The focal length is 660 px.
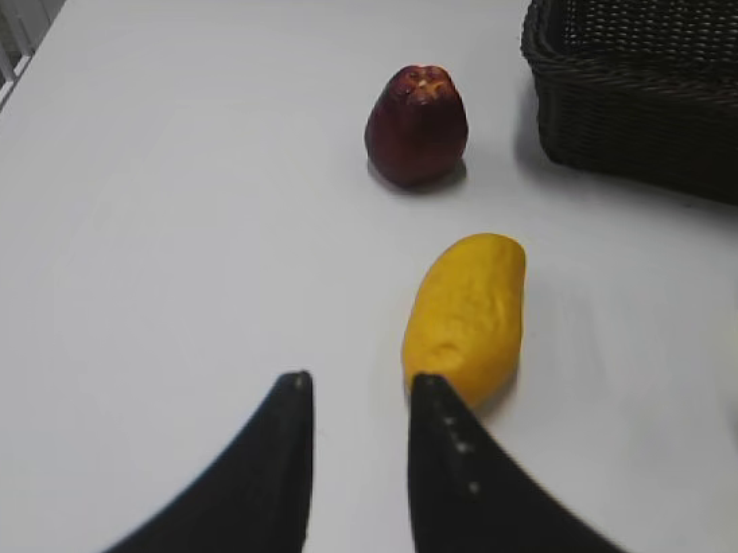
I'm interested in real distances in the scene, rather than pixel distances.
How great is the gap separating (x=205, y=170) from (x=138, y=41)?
0.18 meters

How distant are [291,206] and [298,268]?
54 mm

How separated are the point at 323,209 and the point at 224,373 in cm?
13.4

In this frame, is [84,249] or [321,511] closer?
[321,511]

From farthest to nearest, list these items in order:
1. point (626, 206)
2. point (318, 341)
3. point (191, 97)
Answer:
1. point (191, 97)
2. point (626, 206)
3. point (318, 341)

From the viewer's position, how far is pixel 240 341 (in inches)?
14.83

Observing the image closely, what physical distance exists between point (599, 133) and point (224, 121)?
0.27 metres

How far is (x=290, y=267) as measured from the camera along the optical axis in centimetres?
41.0

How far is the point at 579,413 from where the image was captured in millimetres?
353

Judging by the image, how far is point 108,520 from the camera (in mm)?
321

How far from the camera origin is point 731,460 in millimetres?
338

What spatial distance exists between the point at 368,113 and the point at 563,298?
0.681 feet

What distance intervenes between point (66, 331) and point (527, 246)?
0.28 metres

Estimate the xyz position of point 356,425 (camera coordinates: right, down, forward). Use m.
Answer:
(-0.007, 0.077, 0.347)

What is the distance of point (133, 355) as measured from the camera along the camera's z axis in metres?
0.37

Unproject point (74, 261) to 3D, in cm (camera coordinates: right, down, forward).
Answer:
(-18.5, -0.9, 41.1)

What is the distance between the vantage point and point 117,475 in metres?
0.33

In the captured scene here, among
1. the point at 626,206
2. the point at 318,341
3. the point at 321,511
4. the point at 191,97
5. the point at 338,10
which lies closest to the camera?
the point at 321,511

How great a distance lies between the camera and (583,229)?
43.4 cm

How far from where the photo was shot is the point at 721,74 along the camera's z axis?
53.3 cm

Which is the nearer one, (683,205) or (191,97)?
(683,205)

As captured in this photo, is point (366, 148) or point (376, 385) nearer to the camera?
point (376, 385)

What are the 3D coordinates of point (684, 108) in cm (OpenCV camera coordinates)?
(18.3, -9.8, 39.0)
